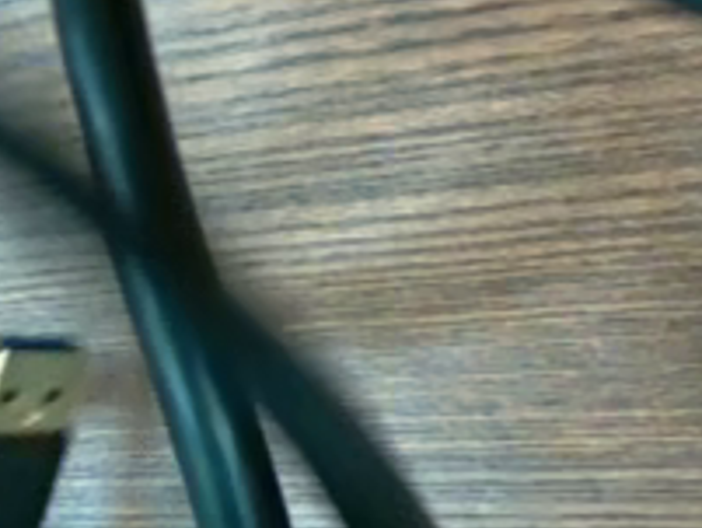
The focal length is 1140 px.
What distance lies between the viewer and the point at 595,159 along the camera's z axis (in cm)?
13.5

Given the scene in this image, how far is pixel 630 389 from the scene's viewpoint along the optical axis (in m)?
0.145

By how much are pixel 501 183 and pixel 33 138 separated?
65 millimetres

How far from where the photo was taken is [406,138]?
140 mm

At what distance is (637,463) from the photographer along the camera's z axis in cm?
14.9

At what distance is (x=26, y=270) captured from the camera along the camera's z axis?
16.3 centimetres

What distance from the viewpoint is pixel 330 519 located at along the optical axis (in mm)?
166

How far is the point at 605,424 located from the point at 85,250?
7.4cm

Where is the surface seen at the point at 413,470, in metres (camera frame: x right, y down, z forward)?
(0.008, 0.028, 0.158)

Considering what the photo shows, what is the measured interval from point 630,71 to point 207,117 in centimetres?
5.3

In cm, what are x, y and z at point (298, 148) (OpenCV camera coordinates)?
(-0.7, -1.5, 14.5)

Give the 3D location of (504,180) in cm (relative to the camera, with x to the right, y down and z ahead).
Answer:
(1.8, -1.0, 13.9)

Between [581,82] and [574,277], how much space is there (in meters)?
0.025

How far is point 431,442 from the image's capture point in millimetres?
156

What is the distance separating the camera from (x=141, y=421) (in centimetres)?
16.8

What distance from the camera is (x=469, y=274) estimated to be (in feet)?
0.476
